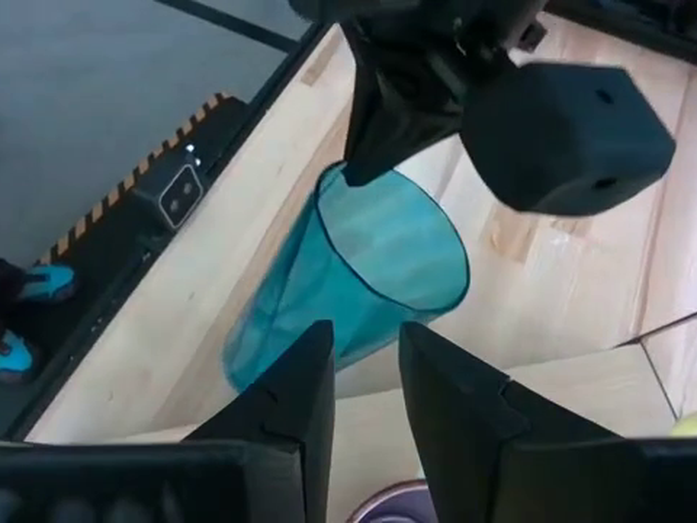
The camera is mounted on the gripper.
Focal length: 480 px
Operator: How far away from the fingertips is the purple mug at column 388, row 503? Use a full sentence.
Robot: Distance from the claw tips to the purple mug at column 388, row 503 is estimated at 8 inches.
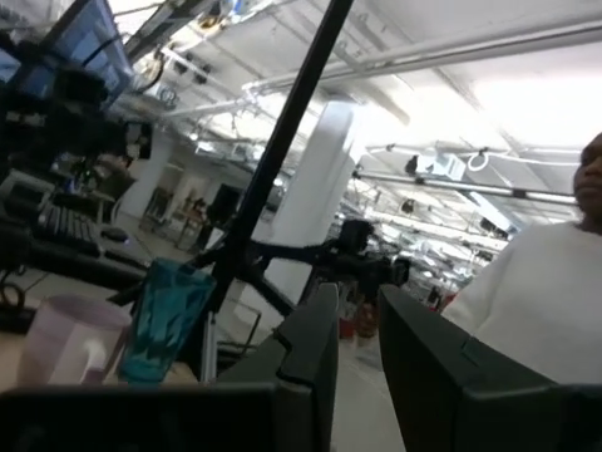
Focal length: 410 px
Operator: How far away from the fingertips is the purple mug at column 75, row 339? Use a full sentence.
Robot: Distance from the claw tips to the purple mug at column 75, row 339 is estimated at 15 inches.
